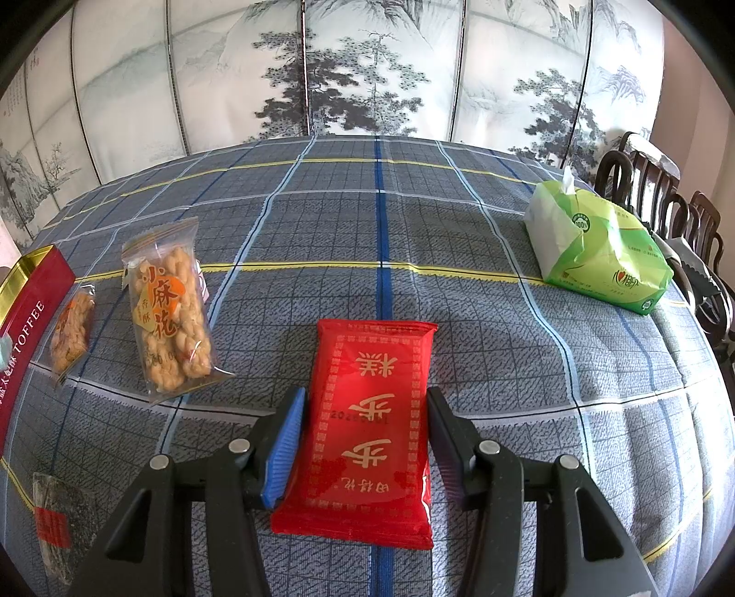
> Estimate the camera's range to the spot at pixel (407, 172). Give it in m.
Depth: 0.296m.
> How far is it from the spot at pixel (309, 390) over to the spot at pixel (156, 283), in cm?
I'd say 9.6cm.
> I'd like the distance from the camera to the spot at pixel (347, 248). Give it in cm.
About 19.6cm.
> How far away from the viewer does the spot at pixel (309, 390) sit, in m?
Around 0.128m.
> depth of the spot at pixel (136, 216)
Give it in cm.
25.9cm from the camera.
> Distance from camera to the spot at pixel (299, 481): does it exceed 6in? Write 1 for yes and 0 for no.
0
